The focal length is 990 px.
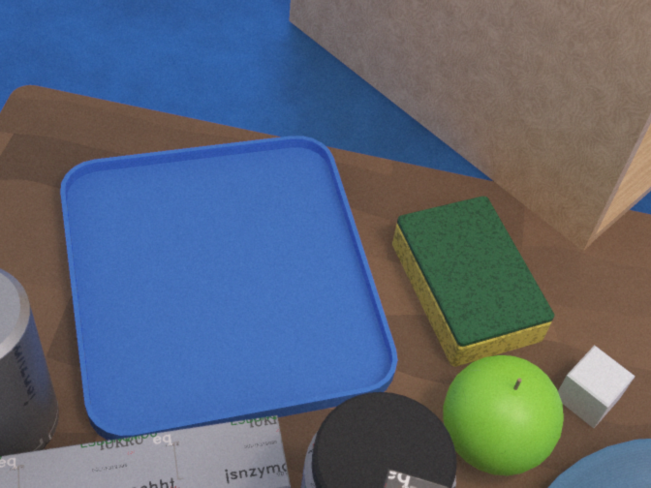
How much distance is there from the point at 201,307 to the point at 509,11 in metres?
0.280

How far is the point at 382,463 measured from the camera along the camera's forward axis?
1.577 ft

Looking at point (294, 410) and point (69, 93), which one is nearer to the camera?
point (294, 410)

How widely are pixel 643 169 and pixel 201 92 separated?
34.8 centimetres

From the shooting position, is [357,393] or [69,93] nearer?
[357,393]

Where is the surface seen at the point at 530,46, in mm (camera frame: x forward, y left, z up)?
(645, -134, 129)

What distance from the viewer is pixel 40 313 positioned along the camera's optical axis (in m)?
0.646

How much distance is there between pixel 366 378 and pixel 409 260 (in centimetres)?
9.0

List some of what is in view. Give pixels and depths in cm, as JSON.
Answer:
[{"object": "sponge", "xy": [471, 280], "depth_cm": 65.1}, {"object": "block", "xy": [594, 386], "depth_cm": 61.0}, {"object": "tray", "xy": [219, 287], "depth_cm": 66.6}]

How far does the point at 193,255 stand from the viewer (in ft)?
2.231

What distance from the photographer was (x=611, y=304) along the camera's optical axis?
688mm

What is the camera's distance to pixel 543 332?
65.2 cm

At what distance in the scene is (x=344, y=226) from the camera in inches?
27.79

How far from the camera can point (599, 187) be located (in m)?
0.667

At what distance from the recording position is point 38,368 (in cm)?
53.7

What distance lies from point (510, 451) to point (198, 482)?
0.176 metres

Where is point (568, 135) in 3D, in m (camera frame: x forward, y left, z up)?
(0.663, -0.163, 0.073)
